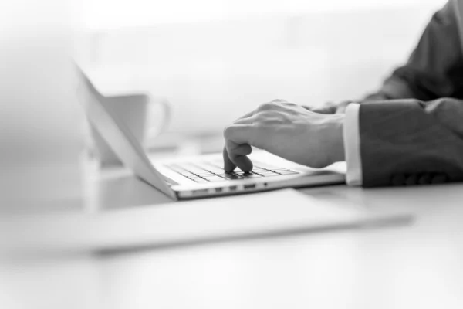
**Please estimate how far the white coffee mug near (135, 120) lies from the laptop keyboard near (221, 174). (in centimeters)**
about 34.5 centimetres

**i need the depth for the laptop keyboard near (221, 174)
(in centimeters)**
about 104.6 centimetres

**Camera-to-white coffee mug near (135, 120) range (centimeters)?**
about 135.2 centimetres

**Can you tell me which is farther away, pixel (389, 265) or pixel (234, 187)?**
pixel (234, 187)

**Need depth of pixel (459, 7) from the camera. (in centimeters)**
about 136.2 centimetres

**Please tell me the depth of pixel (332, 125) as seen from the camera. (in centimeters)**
about 101.3 centimetres

